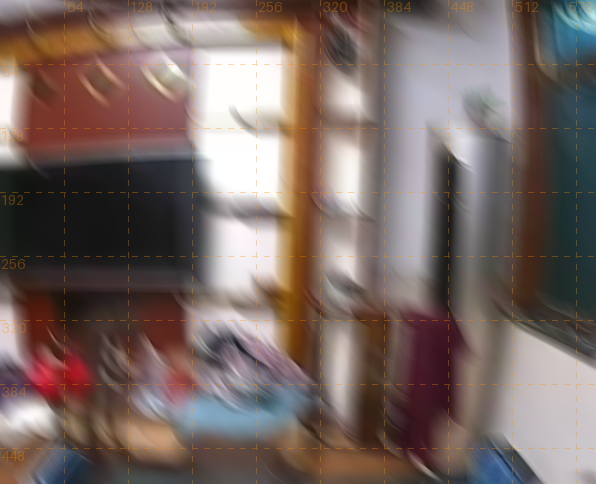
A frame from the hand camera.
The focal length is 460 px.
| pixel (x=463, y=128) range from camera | 1.97 m |
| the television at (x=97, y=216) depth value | 2.23 m |
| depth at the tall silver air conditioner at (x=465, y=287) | 2.04 m |
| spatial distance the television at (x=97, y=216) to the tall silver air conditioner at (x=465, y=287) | 1.84 m |
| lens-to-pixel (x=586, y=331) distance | 1.61 m |
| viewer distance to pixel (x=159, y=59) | 2.32 m |
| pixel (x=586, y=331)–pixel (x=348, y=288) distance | 1.19 m |
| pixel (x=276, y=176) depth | 2.40 m |
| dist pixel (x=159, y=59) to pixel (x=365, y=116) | 1.15 m |
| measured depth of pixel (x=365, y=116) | 2.27 m |
